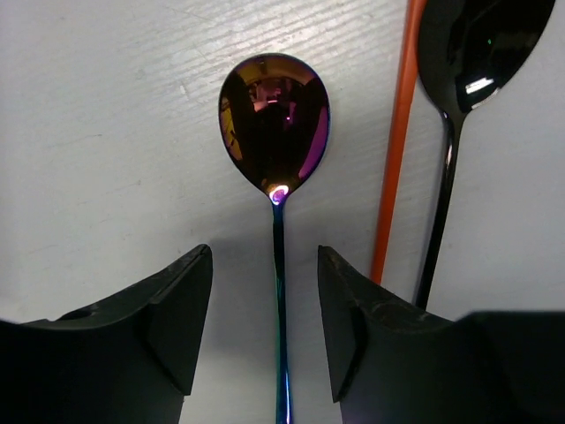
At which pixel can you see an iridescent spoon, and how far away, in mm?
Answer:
275,119, 118 millimetres
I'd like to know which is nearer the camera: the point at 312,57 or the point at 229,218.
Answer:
the point at 312,57
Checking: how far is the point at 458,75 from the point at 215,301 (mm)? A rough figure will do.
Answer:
around 136 millimetres
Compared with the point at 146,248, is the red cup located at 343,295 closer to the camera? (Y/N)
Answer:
not in the image
